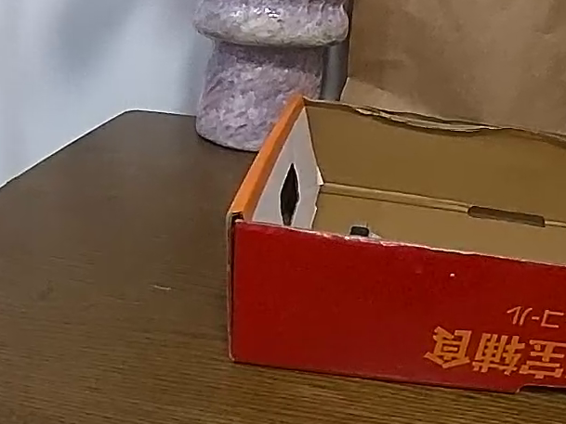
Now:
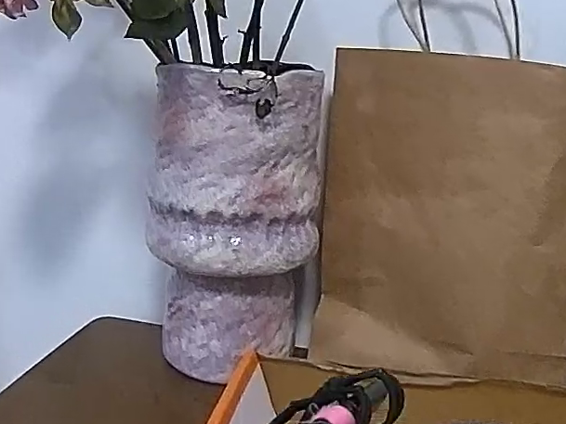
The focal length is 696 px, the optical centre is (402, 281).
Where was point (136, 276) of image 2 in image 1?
[164, 76]
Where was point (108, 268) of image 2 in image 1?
[136, 69]
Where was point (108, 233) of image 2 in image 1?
[139, 37]
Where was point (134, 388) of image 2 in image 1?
[173, 154]
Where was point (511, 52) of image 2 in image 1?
out of view
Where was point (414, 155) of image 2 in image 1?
out of view
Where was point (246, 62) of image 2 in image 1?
out of view
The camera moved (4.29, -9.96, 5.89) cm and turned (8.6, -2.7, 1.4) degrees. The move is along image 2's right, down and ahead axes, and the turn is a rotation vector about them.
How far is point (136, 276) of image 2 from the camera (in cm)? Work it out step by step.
Same point in image 1: (164, 76)
Lens distortion: too large to triangulate
Depth by eye: about 64.0 cm
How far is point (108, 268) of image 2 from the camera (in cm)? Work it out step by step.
Same point in image 1: (136, 69)
Lens distortion: too large to triangulate
Depth by eye: about 64.1 cm
